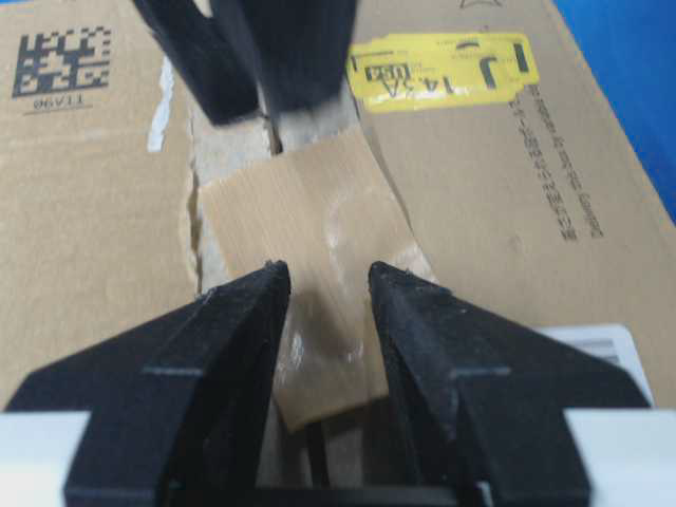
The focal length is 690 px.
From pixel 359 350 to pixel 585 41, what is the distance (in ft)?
0.980

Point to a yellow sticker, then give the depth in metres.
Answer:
[444, 69], 0.215 metres

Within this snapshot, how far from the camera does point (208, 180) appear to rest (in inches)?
7.57

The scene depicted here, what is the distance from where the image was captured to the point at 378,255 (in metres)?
0.177

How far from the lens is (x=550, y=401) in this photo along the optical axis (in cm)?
8.6

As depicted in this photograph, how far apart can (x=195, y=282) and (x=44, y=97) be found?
87mm

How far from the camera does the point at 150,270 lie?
177 millimetres

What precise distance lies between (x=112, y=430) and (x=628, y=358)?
0.405 ft

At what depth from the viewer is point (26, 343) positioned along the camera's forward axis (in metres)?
0.167

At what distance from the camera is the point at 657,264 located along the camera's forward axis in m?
0.175

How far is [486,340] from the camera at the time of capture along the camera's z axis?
108 millimetres

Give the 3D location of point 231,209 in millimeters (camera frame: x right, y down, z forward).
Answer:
(-28, -14, 185)

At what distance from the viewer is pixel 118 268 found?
7.01 inches

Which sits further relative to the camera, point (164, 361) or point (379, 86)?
point (379, 86)

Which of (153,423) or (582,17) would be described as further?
(582,17)

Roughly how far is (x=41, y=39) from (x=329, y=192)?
0.116 meters

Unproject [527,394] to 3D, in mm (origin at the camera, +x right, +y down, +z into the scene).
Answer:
(25, 17, 89)

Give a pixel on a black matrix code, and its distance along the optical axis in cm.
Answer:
(62, 58), 22.1 cm

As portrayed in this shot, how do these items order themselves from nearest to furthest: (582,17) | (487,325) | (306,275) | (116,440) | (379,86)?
1. (116,440)
2. (487,325)
3. (306,275)
4. (379,86)
5. (582,17)
